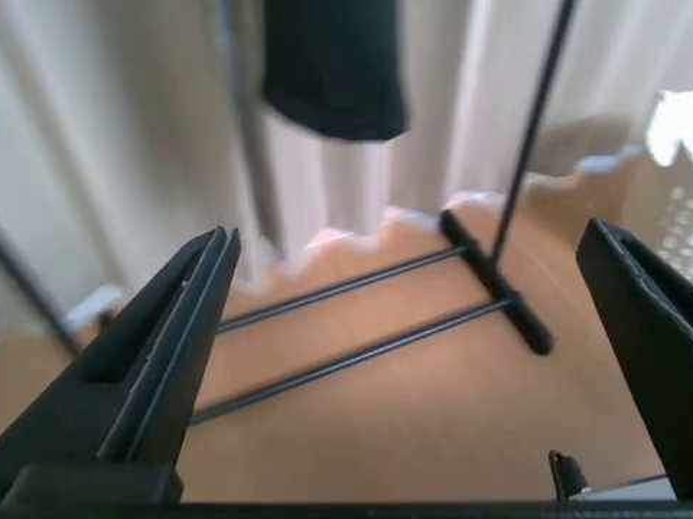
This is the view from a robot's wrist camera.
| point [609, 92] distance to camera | 1095 mm |
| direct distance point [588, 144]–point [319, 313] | 825 mm |
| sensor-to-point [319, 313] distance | 984 mm |
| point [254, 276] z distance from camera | 1023 mm |
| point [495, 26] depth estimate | 910 mm |
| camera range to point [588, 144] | 1198 mm |
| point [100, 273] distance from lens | 936 mm |
